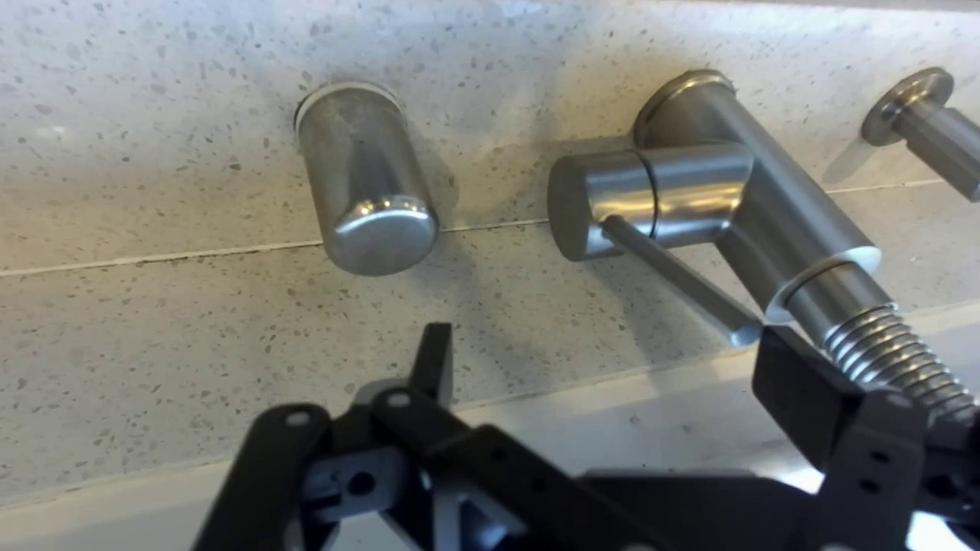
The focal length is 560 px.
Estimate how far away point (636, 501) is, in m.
0.09
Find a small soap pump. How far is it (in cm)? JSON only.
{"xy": [922, 126], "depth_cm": 32.8}
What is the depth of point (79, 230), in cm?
23.8
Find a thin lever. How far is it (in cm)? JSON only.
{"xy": [678, 279], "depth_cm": 18.5}
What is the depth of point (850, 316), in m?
0.21
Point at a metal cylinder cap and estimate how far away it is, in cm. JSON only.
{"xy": [368, 179], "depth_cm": 19.7}
